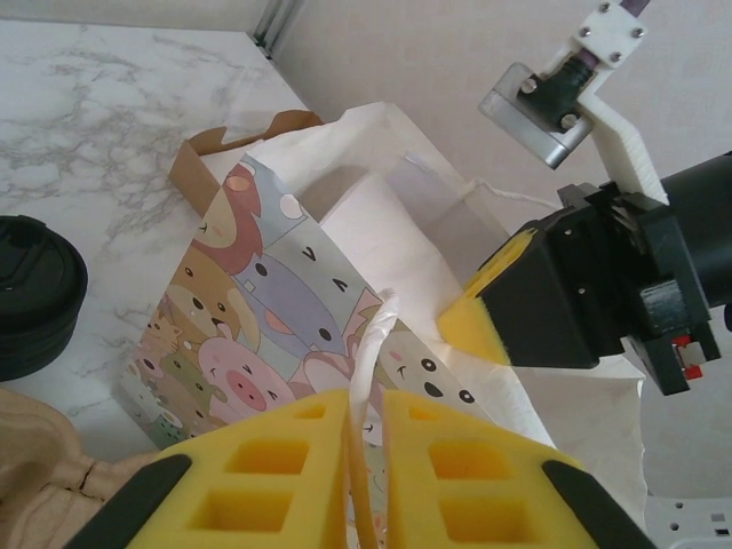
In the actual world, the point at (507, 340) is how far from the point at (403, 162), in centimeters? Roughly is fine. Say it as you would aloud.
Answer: eleven centimetres
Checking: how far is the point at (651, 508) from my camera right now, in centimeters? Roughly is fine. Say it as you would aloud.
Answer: thirty-six centimetres
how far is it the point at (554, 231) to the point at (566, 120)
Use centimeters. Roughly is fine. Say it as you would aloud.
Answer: four centimetres
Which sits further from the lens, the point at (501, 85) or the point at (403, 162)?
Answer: the point at (403, 162)
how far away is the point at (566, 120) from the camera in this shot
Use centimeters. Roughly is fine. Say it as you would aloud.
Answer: seventeen centimetres
